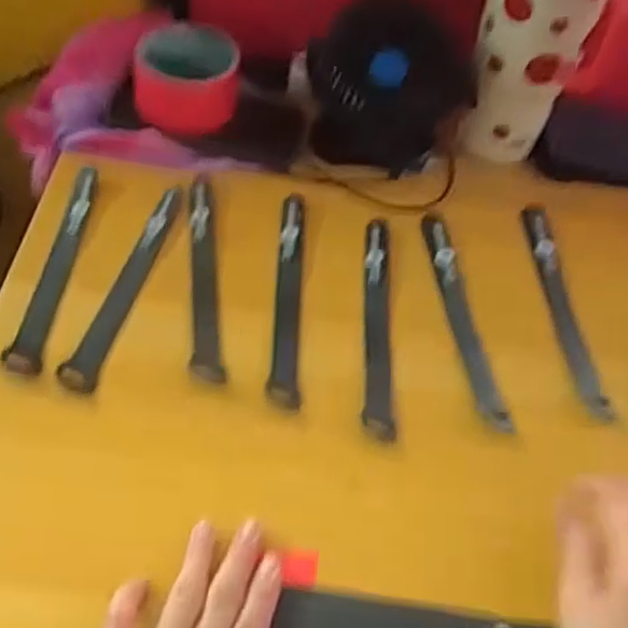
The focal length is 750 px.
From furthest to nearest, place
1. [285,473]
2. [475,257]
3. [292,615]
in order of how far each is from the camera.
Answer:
[475,257] > [285,473] > [292,615]

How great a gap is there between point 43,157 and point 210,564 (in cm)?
38.2

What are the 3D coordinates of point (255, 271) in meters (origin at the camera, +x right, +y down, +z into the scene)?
(-0.044, -0.032, 0.567)

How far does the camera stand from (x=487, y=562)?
44.4cm

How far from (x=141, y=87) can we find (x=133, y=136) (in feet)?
0.133

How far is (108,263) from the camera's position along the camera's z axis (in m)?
0.560

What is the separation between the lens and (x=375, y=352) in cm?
53.5

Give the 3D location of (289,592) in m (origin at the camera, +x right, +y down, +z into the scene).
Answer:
(-0.014, 0.156, 0.425)

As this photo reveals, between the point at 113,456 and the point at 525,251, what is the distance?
354 millimetres

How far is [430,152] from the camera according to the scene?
651 mm

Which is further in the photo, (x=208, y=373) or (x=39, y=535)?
(x=208, y=373)

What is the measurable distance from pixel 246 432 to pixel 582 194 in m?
0.374

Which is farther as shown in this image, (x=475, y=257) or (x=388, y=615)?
(x=475, y=257)

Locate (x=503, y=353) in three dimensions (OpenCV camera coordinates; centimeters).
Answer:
(13.6, 2.9, 54.5)

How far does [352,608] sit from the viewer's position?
428 mm

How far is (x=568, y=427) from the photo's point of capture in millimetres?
506

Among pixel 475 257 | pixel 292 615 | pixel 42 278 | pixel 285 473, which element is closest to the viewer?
pixel 292 615

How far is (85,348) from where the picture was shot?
0.510m

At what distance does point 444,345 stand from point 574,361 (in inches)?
3.67

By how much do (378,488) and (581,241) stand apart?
0.299m

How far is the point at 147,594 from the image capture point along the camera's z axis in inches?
16.68

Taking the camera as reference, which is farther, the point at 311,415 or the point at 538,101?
the point at 538,101

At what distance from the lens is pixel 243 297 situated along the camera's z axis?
551 millimetres
